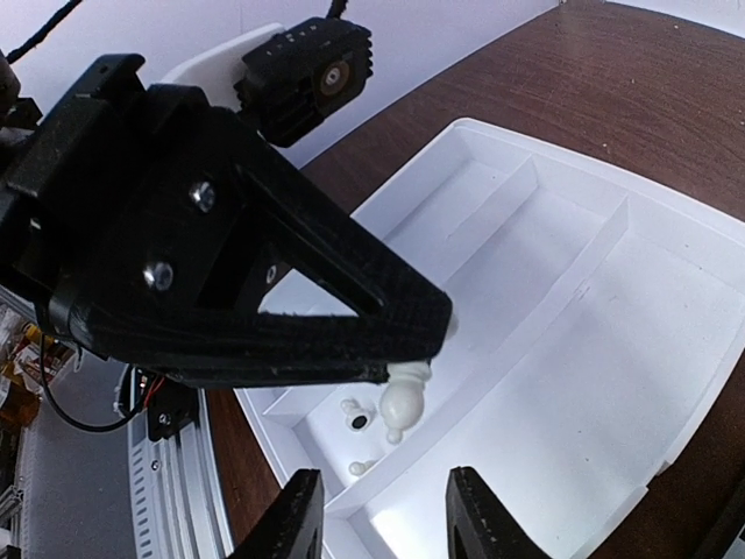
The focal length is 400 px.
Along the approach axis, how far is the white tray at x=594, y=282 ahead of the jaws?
About 138 mm along the axis.

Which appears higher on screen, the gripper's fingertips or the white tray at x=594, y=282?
The white tray at x=594, y=282 is higher in the picture.

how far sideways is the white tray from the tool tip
Estimate: 131 mm to the right.

